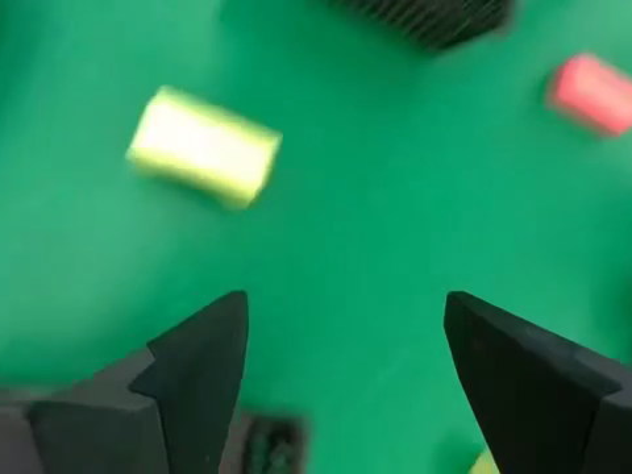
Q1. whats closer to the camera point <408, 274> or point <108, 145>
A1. point <108, 145>

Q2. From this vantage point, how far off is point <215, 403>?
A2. 0.081m

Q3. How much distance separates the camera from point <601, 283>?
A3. 0.323m

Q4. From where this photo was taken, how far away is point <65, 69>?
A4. 0.226m

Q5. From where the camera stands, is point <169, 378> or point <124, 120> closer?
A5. point <169, 378>

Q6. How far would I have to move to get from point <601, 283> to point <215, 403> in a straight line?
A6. 0.337m

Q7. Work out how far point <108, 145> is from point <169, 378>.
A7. 0.202m

